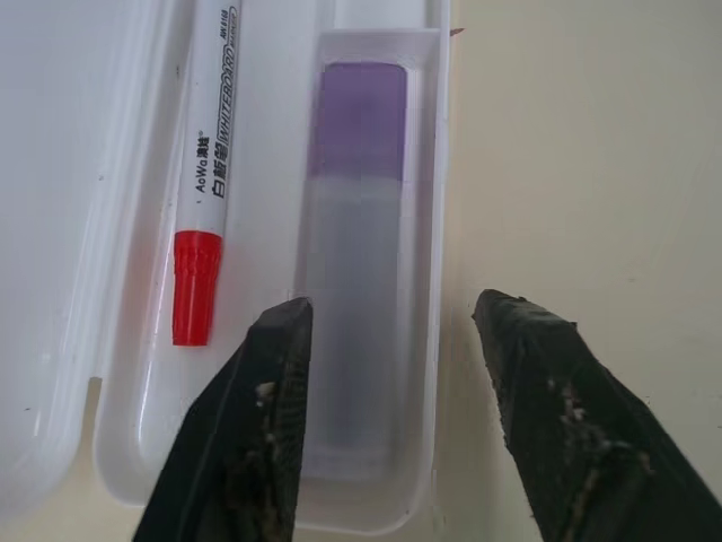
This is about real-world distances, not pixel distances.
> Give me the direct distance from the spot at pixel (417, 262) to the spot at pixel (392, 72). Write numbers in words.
six centimetres
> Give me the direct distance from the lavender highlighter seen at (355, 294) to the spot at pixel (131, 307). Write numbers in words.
six centimetres
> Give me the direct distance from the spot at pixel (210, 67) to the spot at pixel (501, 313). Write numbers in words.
eleven centimetres
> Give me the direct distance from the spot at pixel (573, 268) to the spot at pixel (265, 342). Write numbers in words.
nine centimetres
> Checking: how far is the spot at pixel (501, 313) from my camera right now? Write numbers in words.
ten centimetres
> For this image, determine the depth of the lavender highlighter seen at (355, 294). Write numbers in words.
thirteen centimetres
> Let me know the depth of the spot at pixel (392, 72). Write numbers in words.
fourteen centimetres
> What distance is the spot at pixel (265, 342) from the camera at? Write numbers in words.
eight centimetres
